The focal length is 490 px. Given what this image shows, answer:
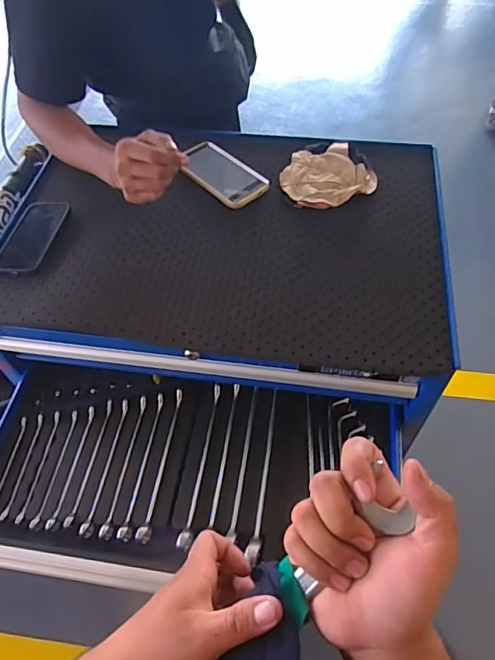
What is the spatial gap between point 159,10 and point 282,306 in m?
0.69

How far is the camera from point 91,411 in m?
0.76

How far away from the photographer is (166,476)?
701 mm

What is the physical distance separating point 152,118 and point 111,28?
0.20 metres

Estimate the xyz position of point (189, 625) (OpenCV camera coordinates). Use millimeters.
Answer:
(-39, 196, 326)

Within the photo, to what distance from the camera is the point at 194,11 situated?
0.98 metres

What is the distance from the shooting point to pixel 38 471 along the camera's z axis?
71.5 cm

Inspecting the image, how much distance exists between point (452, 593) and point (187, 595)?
210.8 cm

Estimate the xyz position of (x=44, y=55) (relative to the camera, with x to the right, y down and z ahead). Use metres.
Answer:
(-0.333, -0.450, 0.806)

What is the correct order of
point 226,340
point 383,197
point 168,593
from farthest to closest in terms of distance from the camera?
point 383,197
point 226,340
point 168,593

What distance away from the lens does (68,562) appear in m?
0.65

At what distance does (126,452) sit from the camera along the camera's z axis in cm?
72.4

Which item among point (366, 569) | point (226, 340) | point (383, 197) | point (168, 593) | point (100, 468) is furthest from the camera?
point (383, 197)

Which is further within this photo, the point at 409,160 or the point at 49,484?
the point at 409,160

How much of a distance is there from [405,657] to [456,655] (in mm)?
2116

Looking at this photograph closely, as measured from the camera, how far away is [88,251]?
0.73 m

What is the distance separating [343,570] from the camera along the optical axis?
0.30 metres

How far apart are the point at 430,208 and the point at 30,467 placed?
0.72 meters

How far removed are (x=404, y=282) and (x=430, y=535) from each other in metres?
0.46

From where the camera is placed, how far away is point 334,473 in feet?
1.05

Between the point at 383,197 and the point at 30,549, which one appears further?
the point at 383,197

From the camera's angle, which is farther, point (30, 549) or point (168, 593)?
point (30, 549)

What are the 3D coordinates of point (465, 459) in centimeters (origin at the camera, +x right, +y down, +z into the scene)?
(96.7, 57.3, 218.1)
